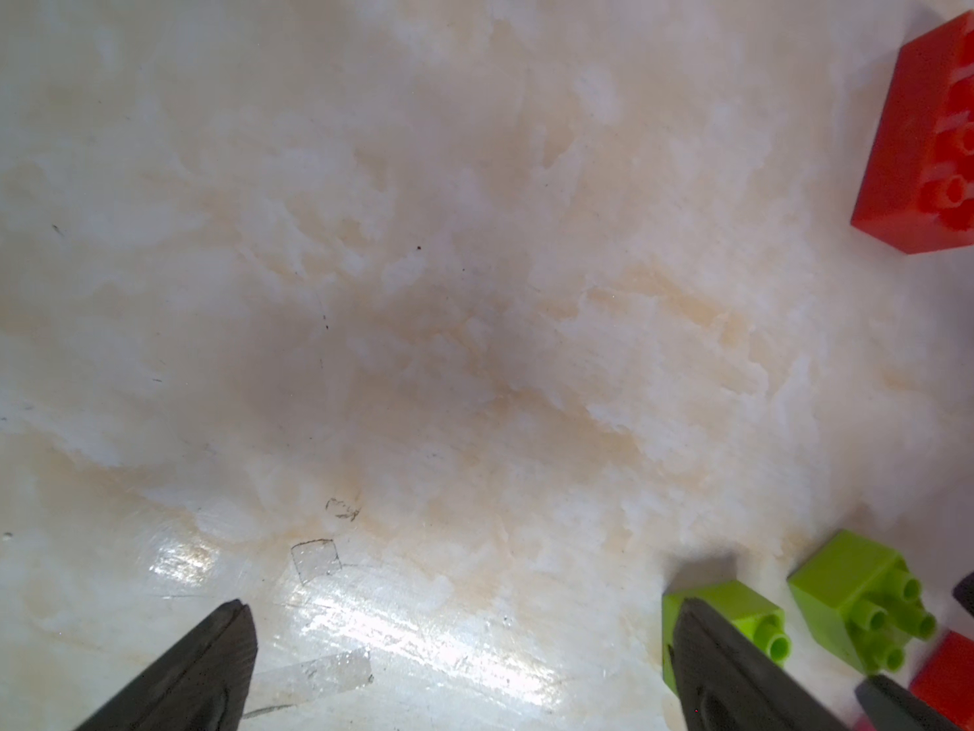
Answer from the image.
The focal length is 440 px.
the green brick at pixel (857, 588) left/right of gripper	Right.
